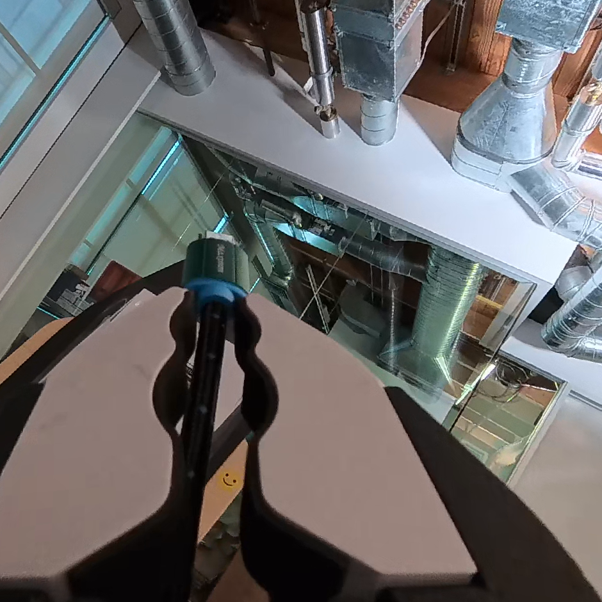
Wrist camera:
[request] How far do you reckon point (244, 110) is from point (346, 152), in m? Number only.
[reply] 0.799
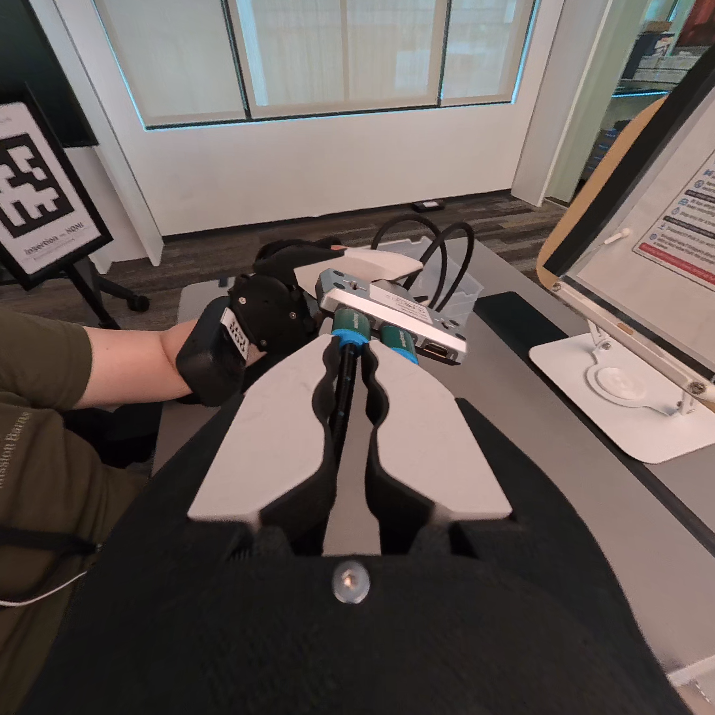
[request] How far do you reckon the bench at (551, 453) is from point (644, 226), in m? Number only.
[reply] 0.288
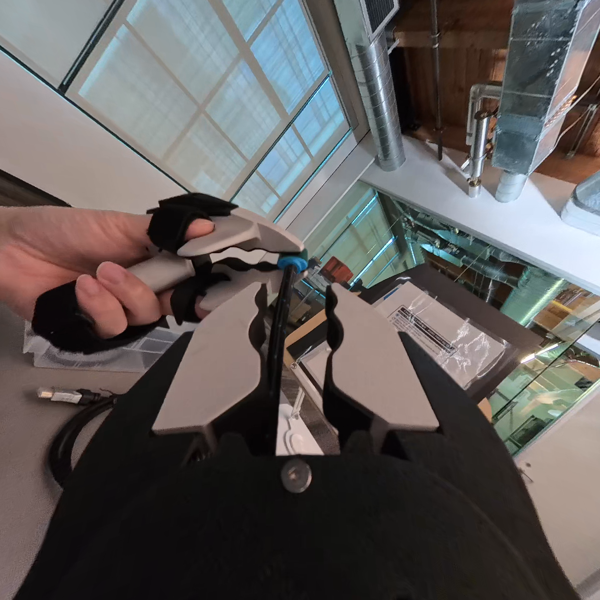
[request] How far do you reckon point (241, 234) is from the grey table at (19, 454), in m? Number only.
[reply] 0.300
